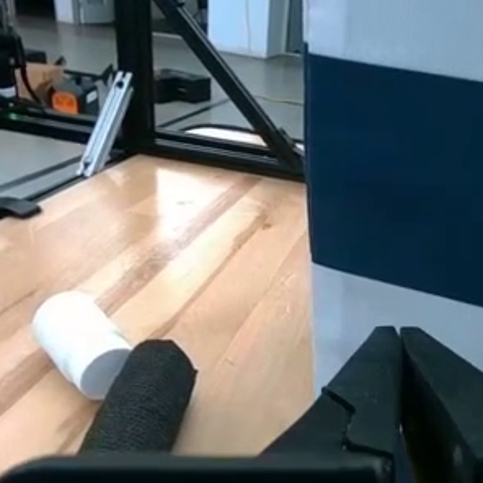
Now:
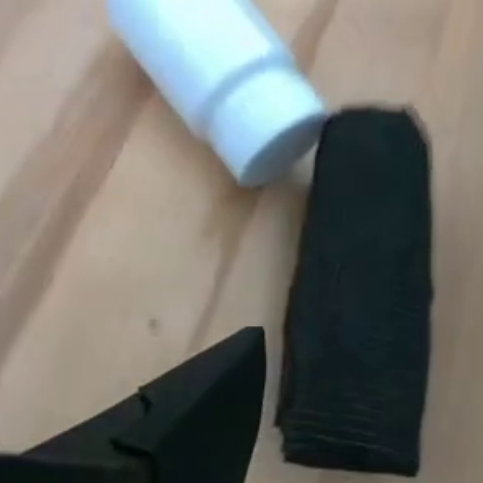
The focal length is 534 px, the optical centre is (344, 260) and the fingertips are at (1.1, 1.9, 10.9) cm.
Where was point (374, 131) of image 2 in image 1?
[150, 349]
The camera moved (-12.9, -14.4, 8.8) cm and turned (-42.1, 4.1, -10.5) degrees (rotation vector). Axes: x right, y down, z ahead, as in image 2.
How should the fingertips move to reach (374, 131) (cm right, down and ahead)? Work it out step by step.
Match in image 1: (150, 349)
Lens distortion: small
With the camera's turn undone = (150, 349) rotated by (42.1, -4.1, 10.5) degrees = (85, -140)
Parallax in x = 85 - 374 = -289 px
Pixels from centre = 85 - 344 = -259 px
Depth = (focal length * move right - pixels from centre * move ahead) / parallax = (534 * (-12.9) - (-259) * 8.8) / (-289) = (-6888.6 - (-2279.2)) / (-289) = -4609.4 / (-289) = 15.9 cm
Right of the camera = (x - centre x) * depth / focal length = (374 - 344) * 15.9 / 534 = 0.9 cm
Down from the camera = (y - centre y) * depth / focal length = (131 - 260) * 15.9 / 534 = -3.8 cm
Offset = (right, down, depth) - fingertips = (0.9, -3.8, 15.9) - (1.1, 1.9, 10.9) = (-0.2, -5.7, 5.0) cm
Between the fingers? no
